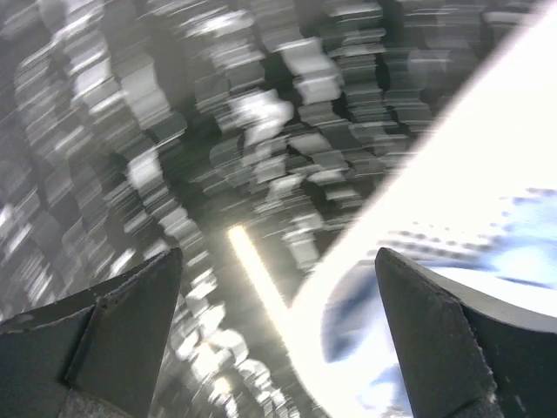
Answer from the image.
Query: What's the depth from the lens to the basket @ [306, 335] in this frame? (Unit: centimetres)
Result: 23.1
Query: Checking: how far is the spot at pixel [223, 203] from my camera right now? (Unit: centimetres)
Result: 31.3
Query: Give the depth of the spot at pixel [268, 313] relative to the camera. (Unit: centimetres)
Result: 32.5
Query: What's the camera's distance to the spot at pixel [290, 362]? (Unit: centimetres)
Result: 33.0
